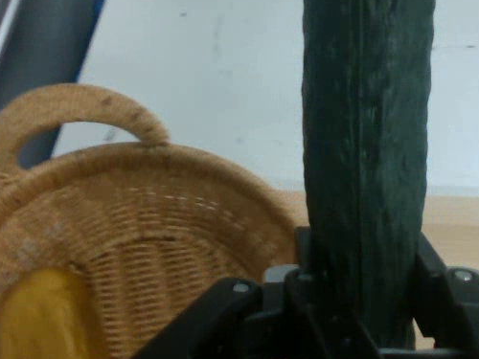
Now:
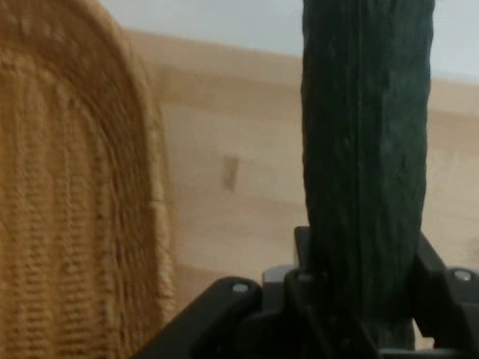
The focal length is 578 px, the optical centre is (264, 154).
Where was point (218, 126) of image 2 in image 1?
hidden
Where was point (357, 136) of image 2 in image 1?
moved
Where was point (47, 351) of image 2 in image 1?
out of view
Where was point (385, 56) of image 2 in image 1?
moved
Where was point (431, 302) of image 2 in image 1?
on the gripper
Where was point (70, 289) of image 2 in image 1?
out of view
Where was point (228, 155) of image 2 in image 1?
hidden
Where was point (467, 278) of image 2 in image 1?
on the gripper
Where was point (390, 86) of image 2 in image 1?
moved
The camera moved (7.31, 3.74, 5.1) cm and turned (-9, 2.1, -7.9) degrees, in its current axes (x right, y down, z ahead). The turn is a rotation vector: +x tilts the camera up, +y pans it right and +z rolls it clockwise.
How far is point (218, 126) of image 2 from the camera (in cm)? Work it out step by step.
Match in image 1: hidden, so can't triangulate
Depth: about 35.3 cm
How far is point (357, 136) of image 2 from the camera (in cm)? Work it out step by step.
Match in image 1: it moved, so can't triangulate
Depth: about 13.3 cm
